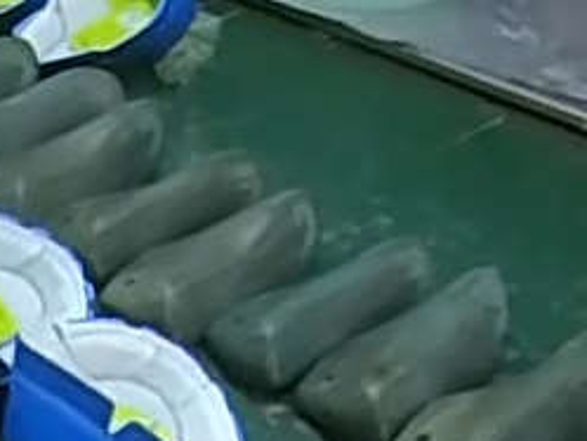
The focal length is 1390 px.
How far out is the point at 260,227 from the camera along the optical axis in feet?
3.136

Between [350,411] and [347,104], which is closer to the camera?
[350,411]

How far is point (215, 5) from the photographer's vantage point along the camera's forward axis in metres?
1.451

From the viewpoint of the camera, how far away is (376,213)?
1.104m

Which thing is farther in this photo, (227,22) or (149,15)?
(227,22)

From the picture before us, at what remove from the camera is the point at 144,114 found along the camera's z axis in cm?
109.2

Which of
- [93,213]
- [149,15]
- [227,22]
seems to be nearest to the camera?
[93,213]

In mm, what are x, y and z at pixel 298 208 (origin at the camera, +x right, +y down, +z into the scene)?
(3, -9, 1007)

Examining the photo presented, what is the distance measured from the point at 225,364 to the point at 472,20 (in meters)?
0.632

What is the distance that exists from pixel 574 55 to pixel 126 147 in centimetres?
49.1

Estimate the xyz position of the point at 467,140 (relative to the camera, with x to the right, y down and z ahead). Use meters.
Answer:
(0.152, -0.070, 1.234)

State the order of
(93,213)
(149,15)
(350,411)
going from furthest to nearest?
(149,15)
(93,213)
(350,411)

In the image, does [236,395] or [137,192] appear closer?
[236,395]

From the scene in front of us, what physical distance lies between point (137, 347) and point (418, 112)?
513mm

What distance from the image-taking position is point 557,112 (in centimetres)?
126.3

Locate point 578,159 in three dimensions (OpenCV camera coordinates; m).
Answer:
(0.240, -0.052, 1.201)

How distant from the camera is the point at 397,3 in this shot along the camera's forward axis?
147.0cm

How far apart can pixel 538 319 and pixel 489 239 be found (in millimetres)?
92

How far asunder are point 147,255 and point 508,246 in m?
0.284

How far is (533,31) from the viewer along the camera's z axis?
1373mm

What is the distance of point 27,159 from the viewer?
3.397 feet

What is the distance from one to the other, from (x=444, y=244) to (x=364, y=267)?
0.162m

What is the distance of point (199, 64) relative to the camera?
1326 millimetres
